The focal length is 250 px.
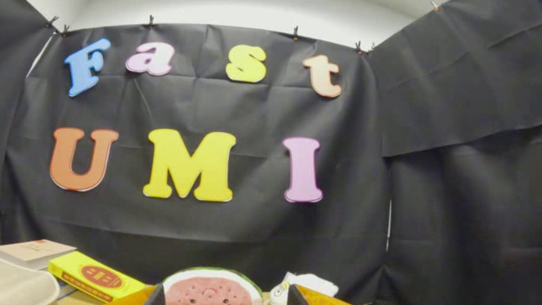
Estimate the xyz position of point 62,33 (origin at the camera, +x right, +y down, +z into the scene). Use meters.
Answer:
(-1.142, -0.851, 0.891)

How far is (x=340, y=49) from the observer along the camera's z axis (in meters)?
1.207

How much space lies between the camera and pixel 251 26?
47.15 inches

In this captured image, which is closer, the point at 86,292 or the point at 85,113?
the point at 86,292

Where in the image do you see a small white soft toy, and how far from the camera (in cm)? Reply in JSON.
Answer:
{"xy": [322, 285], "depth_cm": 60.6}

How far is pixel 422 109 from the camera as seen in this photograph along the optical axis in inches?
33.86

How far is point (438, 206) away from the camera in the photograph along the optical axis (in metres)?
0.751

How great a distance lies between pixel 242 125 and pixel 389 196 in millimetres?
741

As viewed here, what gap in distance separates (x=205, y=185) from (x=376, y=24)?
1.599m

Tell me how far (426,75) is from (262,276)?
44.56 inches

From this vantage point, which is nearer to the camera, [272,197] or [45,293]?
[45,293]

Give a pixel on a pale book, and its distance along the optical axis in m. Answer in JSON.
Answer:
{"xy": [33, 252], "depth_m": 0.436}

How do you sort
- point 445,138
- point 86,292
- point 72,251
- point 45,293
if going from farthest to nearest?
1. point 445,138
2. point 72,251
3. point 86,292
4. point 45,293

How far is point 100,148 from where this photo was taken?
879 mm

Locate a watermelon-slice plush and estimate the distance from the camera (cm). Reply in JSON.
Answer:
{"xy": [212, 292], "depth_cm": 55.5}

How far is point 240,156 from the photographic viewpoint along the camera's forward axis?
100.8 cm

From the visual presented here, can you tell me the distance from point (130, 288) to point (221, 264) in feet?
1.308

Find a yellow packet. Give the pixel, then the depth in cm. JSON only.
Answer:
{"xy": [97, 276], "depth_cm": 49.1}

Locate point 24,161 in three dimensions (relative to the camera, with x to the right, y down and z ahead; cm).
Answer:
(-108.6, 0.9, 71.0)

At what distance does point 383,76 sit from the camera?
1087 millimetres

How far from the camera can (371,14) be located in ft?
4.704
